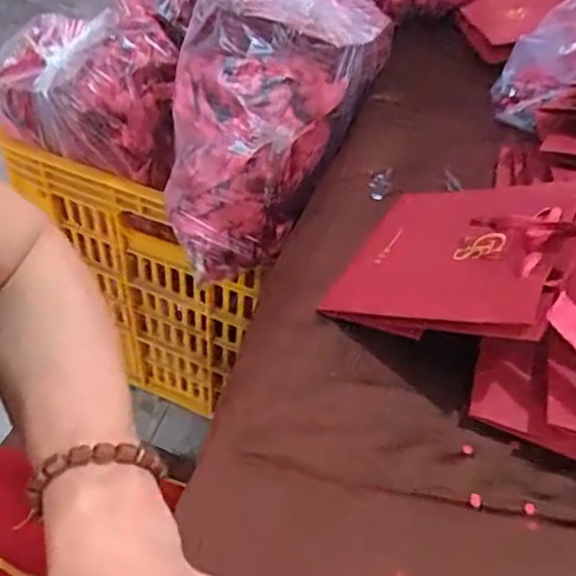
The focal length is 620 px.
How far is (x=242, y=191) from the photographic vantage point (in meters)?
0.569

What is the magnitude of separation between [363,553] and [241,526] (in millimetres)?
69

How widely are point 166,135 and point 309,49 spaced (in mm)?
224

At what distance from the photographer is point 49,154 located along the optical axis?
691 millimetres

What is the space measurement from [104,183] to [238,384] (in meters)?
0.379

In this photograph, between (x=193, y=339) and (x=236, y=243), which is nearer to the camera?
(x=236, y=243)

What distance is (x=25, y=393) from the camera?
280 mm

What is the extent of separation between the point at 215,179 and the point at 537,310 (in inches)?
12.84

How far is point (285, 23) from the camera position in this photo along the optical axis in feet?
1.701

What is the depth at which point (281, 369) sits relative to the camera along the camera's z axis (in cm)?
38.9

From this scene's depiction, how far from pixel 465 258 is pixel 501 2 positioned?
0.459 meters

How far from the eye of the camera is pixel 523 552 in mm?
325

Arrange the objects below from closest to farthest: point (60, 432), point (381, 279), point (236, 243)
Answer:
point (60, 432), point (381, 279), point (236, 243)

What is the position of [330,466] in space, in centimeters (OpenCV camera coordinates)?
(2.3, 9.8, 34.8)

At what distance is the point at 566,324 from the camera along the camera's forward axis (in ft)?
1.133

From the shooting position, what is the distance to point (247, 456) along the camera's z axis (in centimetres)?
35.5

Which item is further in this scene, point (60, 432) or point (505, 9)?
point (505, 9)

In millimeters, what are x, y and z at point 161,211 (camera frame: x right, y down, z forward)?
(-138, -83, 665)

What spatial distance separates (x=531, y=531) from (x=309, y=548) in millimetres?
116

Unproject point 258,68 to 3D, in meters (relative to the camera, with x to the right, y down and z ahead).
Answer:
(-0.026, -0.187, 0.524)

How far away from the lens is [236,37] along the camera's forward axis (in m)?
0.530

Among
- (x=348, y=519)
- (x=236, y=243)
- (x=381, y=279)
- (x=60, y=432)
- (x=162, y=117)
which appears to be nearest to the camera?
(x=60, y=432)
